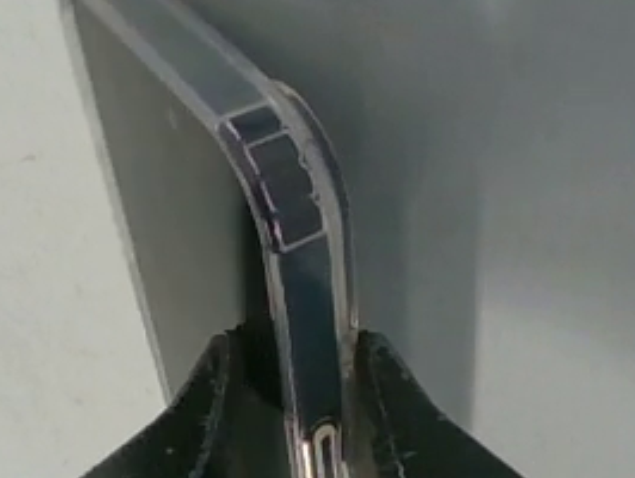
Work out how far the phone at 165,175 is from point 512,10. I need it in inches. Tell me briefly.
Estimated: 2.3 inches.
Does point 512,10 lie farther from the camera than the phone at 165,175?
no
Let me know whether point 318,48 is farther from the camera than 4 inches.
yes
